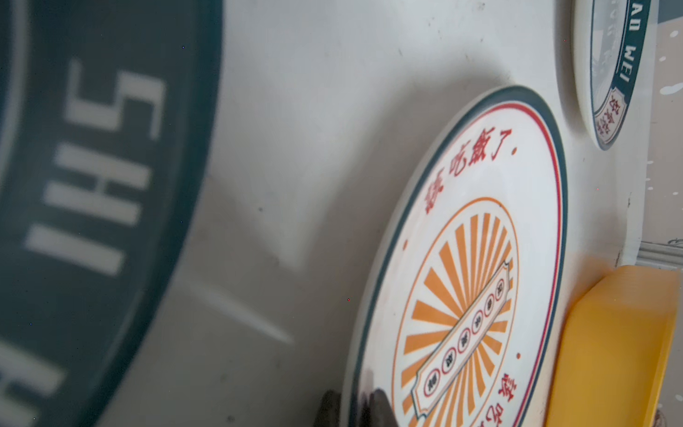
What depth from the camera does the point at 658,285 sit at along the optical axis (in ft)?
1.001

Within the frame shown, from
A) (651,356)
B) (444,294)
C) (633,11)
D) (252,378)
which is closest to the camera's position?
(252,378)

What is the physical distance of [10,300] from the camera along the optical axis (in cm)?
4.6

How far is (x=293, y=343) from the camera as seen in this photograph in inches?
3.25

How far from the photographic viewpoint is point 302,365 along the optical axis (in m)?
0.086

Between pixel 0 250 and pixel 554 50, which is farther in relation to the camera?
pixel 554 50

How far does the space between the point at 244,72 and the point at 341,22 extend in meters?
0.029

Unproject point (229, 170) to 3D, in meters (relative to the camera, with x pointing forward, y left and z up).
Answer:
(0.064, 0.022, 0.008)

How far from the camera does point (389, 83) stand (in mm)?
89

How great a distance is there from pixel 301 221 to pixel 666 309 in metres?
0.339

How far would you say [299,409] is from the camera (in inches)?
3.44

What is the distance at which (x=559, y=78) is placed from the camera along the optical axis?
0.625ft

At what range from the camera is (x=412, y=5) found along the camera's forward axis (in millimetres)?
92

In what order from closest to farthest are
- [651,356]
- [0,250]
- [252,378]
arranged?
[0,250]
[252,378]
[651,356]

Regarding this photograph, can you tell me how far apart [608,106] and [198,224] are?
0.318 metres

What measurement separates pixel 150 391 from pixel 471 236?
0.383 feet

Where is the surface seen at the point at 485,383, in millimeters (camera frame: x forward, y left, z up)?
(163, -78, -86)

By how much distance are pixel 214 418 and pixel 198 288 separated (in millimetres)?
30

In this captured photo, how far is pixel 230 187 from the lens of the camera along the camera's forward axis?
65 mm

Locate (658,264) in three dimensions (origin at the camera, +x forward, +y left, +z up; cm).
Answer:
(73.4, -77.8, -11.8)

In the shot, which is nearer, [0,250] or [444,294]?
[0,250]

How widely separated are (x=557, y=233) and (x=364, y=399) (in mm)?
180

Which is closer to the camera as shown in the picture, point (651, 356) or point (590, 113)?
point (590, 113)
